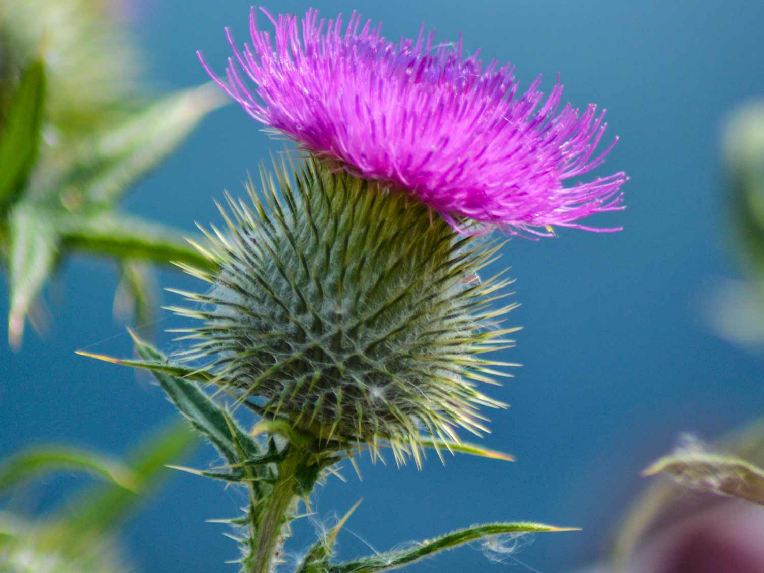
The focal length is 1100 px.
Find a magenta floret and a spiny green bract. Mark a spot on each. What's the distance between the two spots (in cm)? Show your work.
Magenta floret: pixel (425, 121), depth ≈ 10.0 cm
Spiny green bract: pixel (349, 310), depth ≈ 10.4 cm
Offset in the image plane ≈ 1.9 cm
Depth offset = 10.4 − 10.0 = 0.4 cm
Total distance = √(offset in the image plane² + depth offset²) = √(1.9² + 0.4²) = 1.9 cm
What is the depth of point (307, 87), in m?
0.10
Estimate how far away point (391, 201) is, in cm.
10.6
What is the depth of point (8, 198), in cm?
13.0
